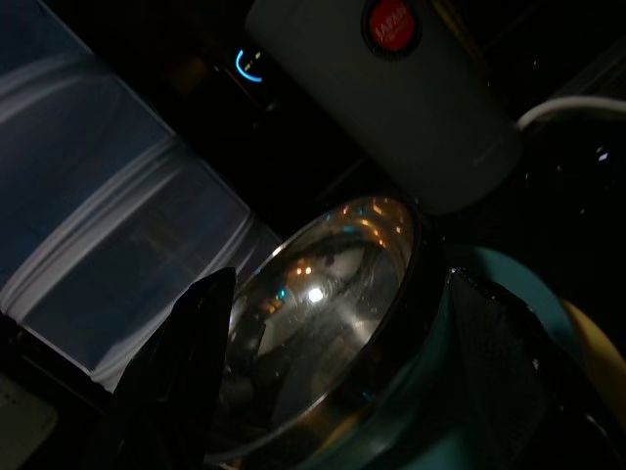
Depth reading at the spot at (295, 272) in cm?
About 24.6 cm.
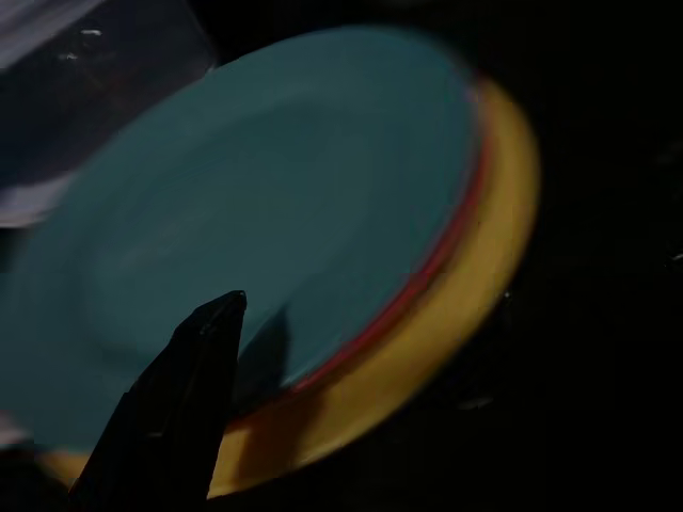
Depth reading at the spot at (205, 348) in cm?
About 8.3 cm.
